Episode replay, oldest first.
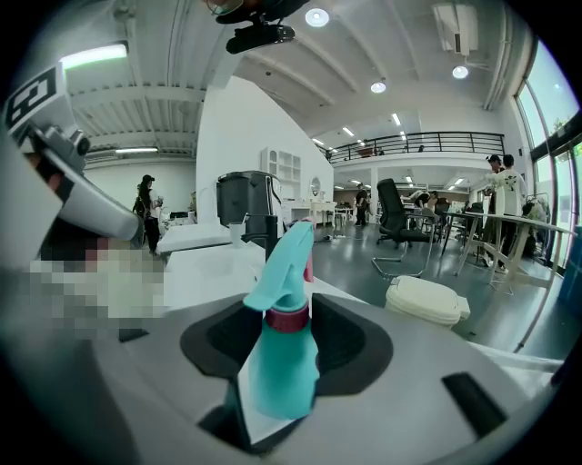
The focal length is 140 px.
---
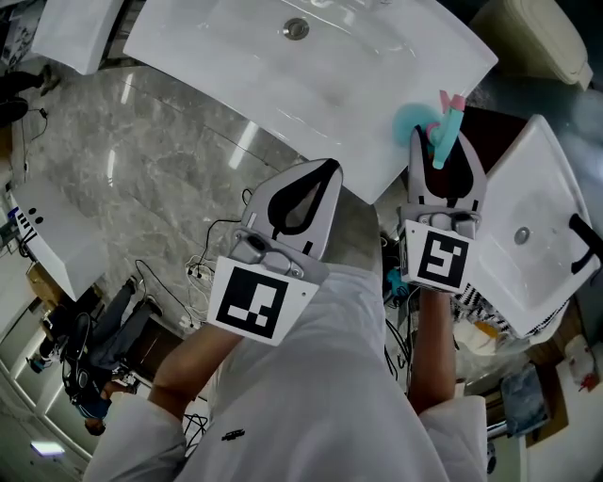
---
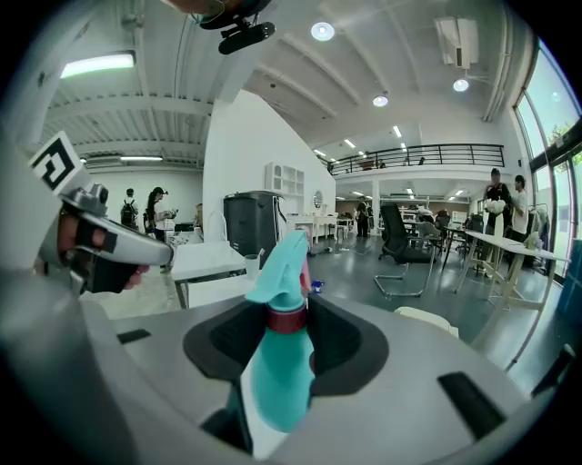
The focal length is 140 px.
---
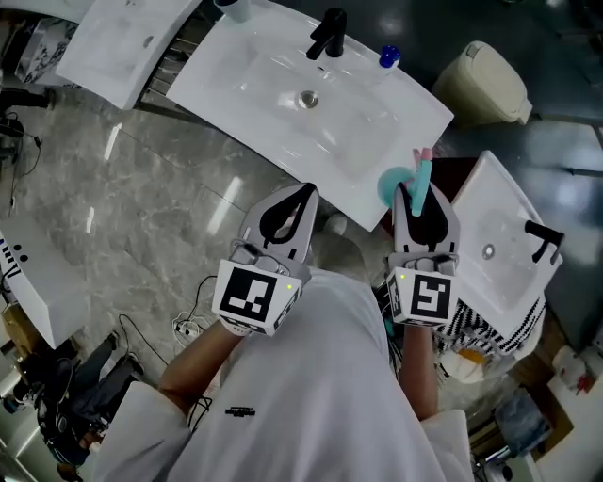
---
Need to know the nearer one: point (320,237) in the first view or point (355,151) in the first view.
point (320,237) in the first view
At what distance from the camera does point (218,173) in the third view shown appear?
1.52 metres
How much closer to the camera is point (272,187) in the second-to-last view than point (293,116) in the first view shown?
2.71 metres
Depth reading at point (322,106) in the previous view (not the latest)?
4.57 metres
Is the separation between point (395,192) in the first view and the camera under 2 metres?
yes
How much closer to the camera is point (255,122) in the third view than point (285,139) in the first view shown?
0.53 metres
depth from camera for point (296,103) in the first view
4.84 metres
